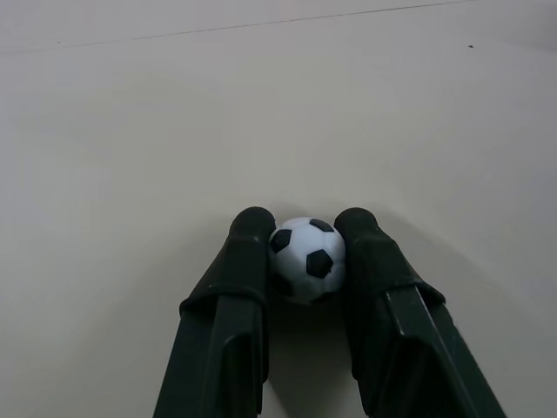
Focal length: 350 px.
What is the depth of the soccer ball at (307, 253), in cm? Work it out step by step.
True span ≈ 2.0 cm
Edges: (307, 218), (307, 304)
Span in the image = 304 - 218 = 86 px
Depth = focal length × true span / span in the image = 350 × 2.0 / 86 = 8.1 cm
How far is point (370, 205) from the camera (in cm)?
11.3
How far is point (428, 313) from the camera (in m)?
0.06
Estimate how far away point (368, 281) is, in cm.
6.5
